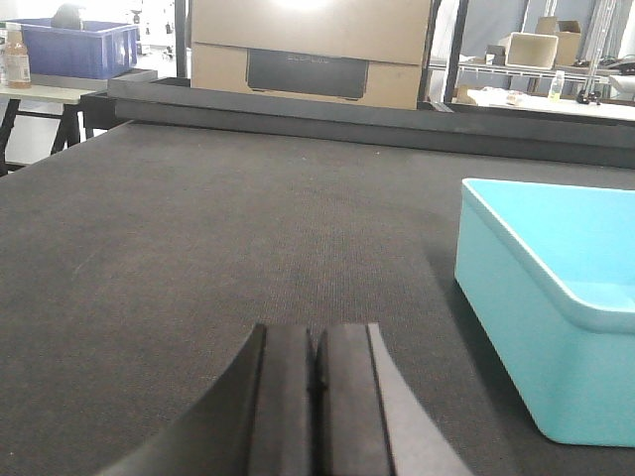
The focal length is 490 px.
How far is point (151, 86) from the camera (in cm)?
99.5
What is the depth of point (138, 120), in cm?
103.0
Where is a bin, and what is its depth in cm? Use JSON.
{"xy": [541, 298], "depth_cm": 30.5}
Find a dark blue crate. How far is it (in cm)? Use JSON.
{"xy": [74, 47], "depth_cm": 151.9}
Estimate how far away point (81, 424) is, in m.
0.29
